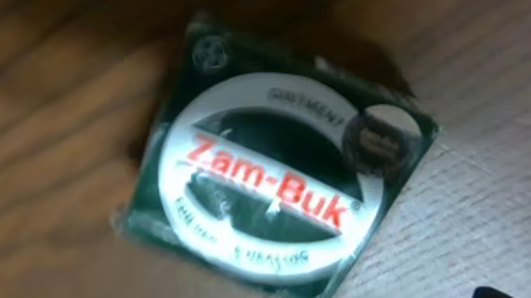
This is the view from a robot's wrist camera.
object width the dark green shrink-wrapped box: 6 cm
